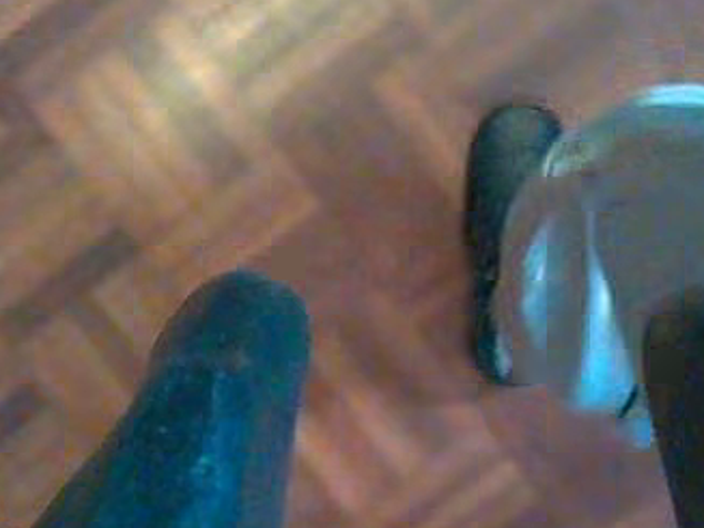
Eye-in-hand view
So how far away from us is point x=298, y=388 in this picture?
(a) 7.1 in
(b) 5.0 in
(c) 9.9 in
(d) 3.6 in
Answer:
(d) 3.6 in
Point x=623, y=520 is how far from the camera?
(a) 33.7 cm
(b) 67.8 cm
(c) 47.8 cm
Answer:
(b) 67.8 cm
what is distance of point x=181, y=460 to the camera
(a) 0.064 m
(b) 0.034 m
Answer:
(a) 0.064 m
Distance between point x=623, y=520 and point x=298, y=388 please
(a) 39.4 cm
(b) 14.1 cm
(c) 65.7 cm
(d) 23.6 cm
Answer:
(c) 65.7 cm
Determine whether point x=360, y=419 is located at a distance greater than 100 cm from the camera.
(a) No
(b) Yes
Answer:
(a) No
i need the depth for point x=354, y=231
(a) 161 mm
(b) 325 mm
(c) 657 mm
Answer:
(c) 657 mm
